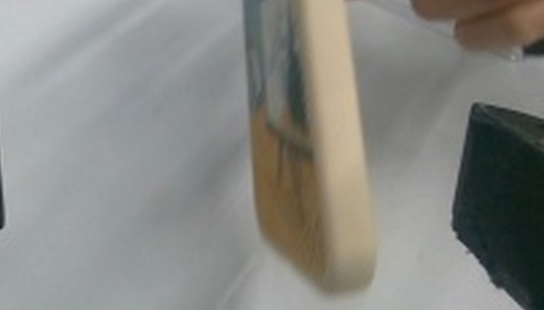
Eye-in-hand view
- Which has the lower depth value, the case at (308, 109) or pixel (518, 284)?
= pixel (518, 284)
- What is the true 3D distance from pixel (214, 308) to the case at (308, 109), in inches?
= 4.4
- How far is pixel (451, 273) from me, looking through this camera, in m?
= 0.247
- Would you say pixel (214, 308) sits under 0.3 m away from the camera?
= Yes.
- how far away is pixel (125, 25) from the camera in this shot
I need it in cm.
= 30.7
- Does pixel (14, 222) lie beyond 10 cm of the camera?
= Yes.
